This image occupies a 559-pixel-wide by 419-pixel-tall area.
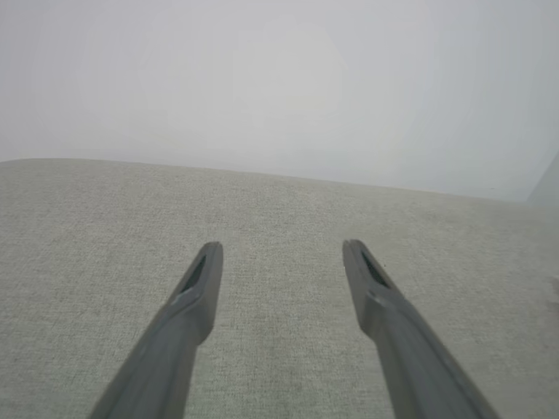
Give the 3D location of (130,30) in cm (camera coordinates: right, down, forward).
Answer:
(-23.1, -27.9, 46.1)

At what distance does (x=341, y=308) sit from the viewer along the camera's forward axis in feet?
0.719

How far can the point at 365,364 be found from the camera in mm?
186

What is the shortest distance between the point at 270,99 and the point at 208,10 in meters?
0.166

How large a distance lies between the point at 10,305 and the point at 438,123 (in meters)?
0.670

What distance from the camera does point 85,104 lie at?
0.517m

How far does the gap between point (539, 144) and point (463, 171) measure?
174mm

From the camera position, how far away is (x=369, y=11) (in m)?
0.468

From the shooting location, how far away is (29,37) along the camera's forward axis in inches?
17.90

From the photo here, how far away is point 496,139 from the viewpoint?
616mm

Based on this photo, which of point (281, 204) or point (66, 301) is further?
point (281, 204)

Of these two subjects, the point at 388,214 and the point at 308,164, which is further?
the point at 308,164

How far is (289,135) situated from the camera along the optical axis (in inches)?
22.64

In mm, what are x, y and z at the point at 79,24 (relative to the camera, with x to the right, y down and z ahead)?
(-306, -284, 451)

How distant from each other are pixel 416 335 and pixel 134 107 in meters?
0.578

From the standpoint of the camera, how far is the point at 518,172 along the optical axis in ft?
2.198

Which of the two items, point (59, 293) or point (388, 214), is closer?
point (59, 293)
